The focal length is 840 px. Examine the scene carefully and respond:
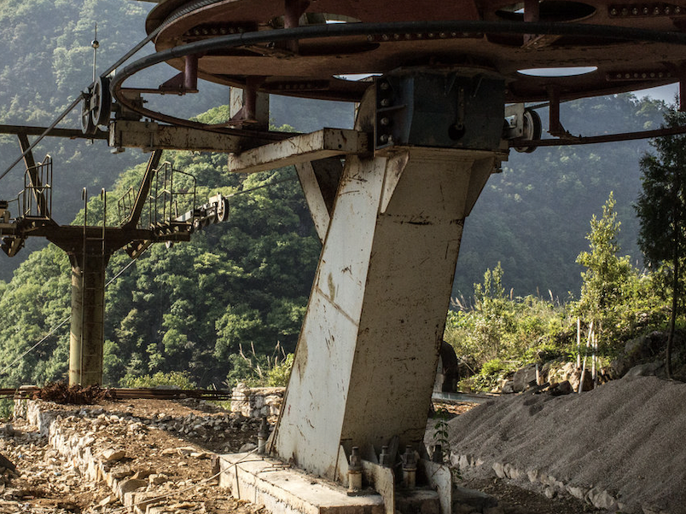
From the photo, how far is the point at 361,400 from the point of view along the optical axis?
617 cm

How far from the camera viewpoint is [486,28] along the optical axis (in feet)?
12.8

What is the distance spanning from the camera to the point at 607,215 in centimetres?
1756

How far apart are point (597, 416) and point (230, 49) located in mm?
5114

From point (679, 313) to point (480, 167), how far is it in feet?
32.2

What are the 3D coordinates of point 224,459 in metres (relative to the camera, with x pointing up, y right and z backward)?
(-1.74, -1.02, -7.18)

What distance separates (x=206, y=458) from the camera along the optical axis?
338 inches

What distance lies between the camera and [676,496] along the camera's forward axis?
6.52 m

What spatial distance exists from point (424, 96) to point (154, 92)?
1.97 m

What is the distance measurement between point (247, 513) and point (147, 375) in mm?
32647

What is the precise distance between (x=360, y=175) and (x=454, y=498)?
7.89 ft

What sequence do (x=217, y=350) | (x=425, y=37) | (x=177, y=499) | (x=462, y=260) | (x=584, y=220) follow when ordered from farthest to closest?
(x=584, y=220)
(x=462, y=260)
(x=217, y=350)
(x=177, y=499)
(x=425, y=37)

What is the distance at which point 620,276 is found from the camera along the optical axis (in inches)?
655

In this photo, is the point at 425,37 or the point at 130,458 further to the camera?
the point at 130,458

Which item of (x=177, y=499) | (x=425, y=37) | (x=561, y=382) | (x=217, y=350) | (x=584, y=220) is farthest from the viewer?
(x=584, y=220)

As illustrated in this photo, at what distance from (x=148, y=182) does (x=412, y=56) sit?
39.6 ft

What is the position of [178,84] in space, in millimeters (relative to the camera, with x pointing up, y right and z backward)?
(1227, -1170, -5875)

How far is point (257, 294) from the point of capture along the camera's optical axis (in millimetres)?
37996

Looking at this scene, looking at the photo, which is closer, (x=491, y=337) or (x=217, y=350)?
(x=491, y=337)

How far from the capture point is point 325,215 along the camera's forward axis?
261 inches

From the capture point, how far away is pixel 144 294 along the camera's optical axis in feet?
126

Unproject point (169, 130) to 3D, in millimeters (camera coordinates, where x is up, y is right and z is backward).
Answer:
(1015, -1396, -6635)

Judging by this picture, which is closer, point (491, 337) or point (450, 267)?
point (450, 267)
